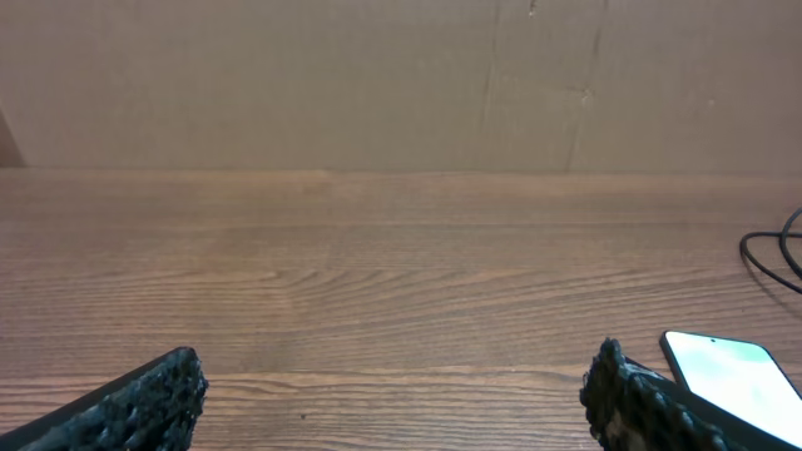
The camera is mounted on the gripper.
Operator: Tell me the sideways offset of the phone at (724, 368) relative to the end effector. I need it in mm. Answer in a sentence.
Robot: Centering the tool tip on the phone at (724, 368) calls for a sideways translation of 243 millimeters to the right.
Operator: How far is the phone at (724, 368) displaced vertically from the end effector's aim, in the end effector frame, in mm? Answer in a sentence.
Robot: In the eye-in-hand camera, the up/down gap between the gripper's aim and the phone at (724, 368) is 157 millimeters down.
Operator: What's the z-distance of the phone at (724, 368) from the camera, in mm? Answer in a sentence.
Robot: From where the picture was taken, the phone at (724, 368) is about 302 millimeters away.
